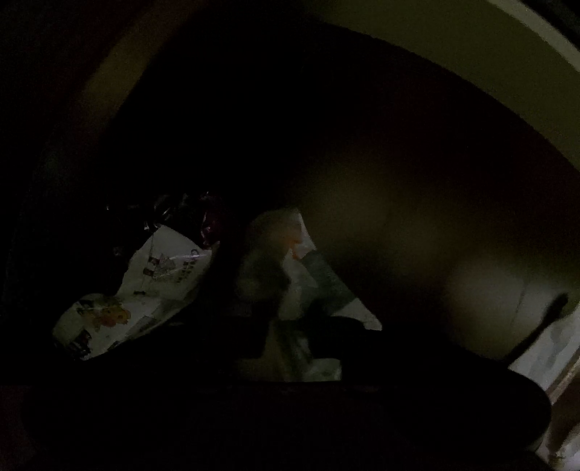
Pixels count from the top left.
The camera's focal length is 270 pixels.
What distance is the spot at pixel (x=459, y=73) from the camera at?
(A) 6.8 inches
(B) 4.5 inches
Answer:
A
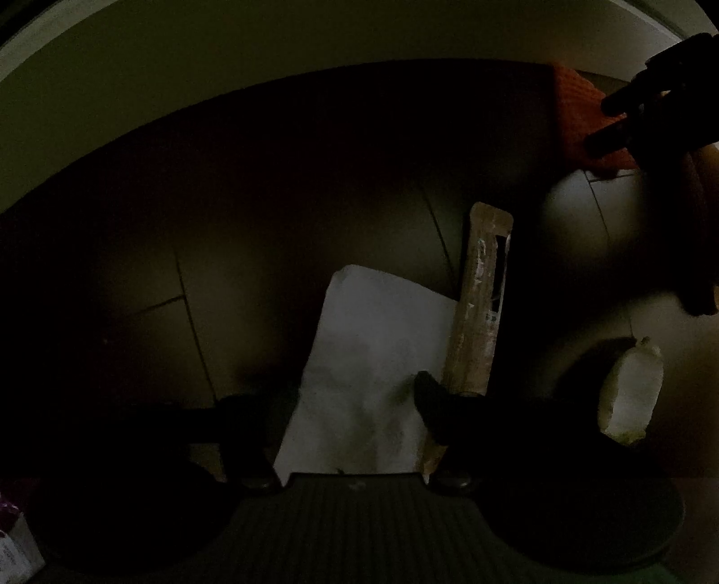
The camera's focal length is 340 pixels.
What distance is the spot at pixel (x=530, y=59) from the camera at?
(A) 5.1 inches
(B) 11.2 inches
(C) 7.6 inches
Answer:
C
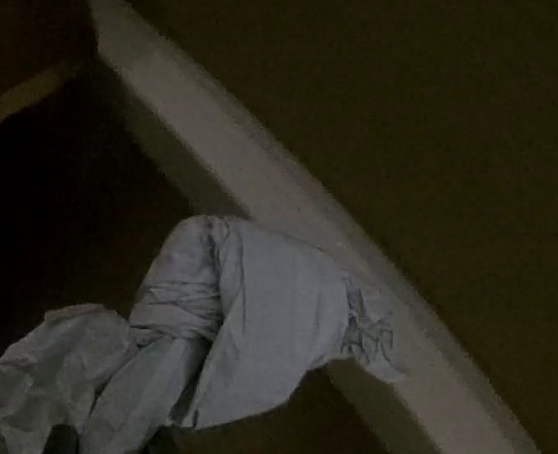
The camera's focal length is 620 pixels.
What distance is the spot at pixel (x=203, y=316) from the camera at?
(A) 0.7 inches
(B) 2.5 inches
(C) 4.9 inches
(D) 1.3 inches
Answer:
C
